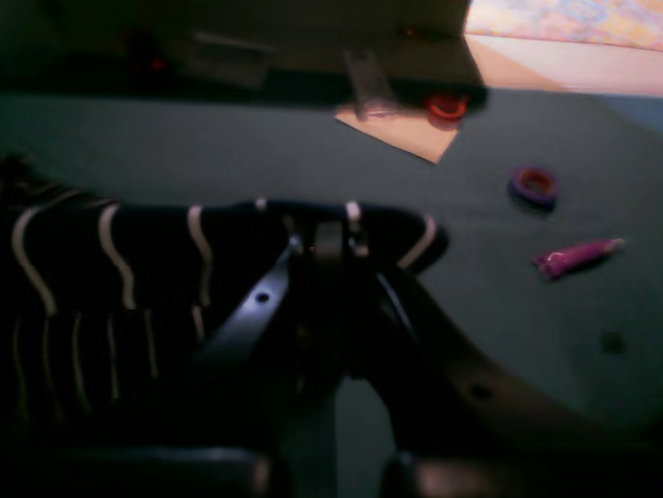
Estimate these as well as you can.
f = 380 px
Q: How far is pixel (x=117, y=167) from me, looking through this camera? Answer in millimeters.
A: 344
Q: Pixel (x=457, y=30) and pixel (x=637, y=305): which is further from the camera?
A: pixel (x=457, y=30)
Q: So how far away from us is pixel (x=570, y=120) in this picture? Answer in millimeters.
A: 433
